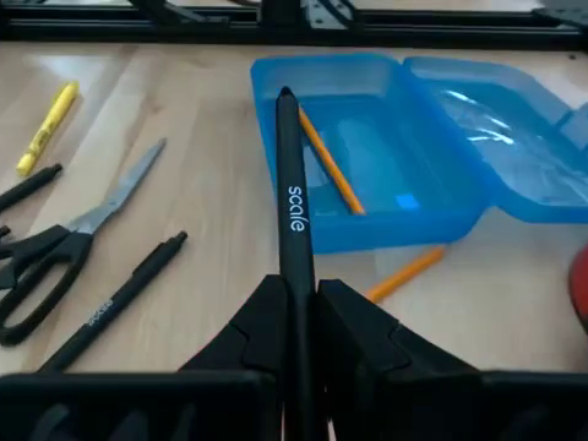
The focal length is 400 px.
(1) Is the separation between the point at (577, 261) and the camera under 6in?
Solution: no
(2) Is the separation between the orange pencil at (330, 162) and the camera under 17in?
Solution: yes
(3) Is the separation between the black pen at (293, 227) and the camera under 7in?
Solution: yes
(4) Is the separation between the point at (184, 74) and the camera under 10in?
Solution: no
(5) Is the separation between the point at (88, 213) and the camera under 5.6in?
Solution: no
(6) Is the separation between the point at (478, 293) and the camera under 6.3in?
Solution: no
